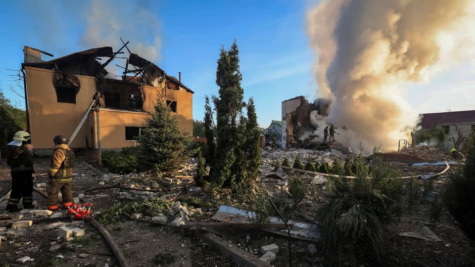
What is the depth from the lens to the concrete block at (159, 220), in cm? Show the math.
Edge pixels: (150, 220), (167, 220)
Actual size across the line of sight ≈ 31.7 cm
Apparent size = 167 − 150 = 17 px
Focal length ≈ 220 px
Distance from the camera = focal length × actual size / apparent size = 220 × 31.7 / 17 = 410.2 cm
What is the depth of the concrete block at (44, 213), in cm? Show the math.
Edge pixels: (33, 213), (52, 212)
Actual size across the line of sight ≈ 39.8 cm
Apparent size = √((52 − 33)² + (213 − 212)²) = 19 px
Distance from the camera = focal length × actual size / apparent size = 220 × 39.8 / 19 = 460.8 cm
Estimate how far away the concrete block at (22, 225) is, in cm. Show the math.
Edge pixels: (11, 226), (32, 223)
Actual size across the line of sight ≈ 37.9 cm
Apparent size = √((32 − 11)² + (226 − 223)²) = 21 px
Distance from the camera = focal length × actual size / apparent size = 220 × 37.9 / 21 = 397.0 cm
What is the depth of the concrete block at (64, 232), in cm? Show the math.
Edge pixels: (58, 232), (72, 232)
Actual size across the line of sight ≈ 24.1 cm
Apparent size = 72 − 58 = 14 px
Distance from the camera = focal length × actual size / apparent size = 220 × 24.1 / 14 = 378.7 cm
